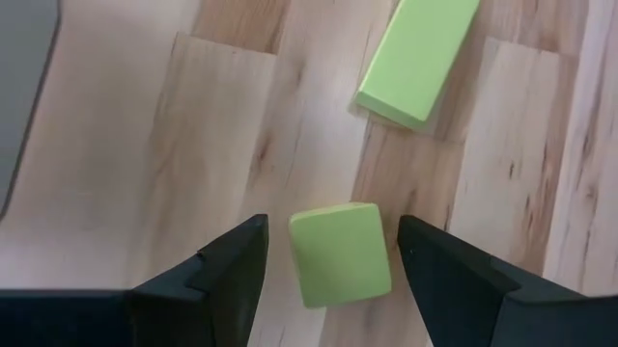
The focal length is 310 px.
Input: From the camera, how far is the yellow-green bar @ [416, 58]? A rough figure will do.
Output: Estimated at 12 cm.
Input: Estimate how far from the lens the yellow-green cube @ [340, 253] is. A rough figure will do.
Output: I'd say 10 cm.
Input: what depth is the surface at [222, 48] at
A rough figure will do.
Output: Roughly 14 cm.
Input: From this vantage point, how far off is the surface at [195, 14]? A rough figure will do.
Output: Looks like 14 cm.
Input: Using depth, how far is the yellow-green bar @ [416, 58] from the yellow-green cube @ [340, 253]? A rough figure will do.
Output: Looks like 8 cm.
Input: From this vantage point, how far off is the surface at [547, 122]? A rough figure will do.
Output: Estimated at 14 cm.
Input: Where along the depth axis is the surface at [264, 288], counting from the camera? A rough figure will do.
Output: 13 cm or so.
